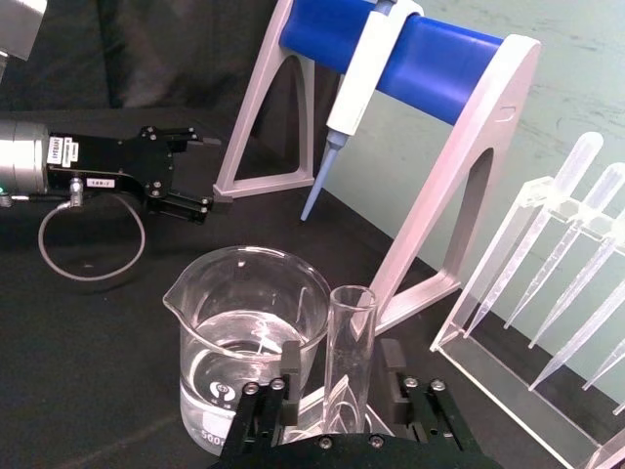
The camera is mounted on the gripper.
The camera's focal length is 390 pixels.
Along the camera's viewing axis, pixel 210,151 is 64 cm out.
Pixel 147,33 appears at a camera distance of 66 cm.
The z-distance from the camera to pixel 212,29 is 71 cm.
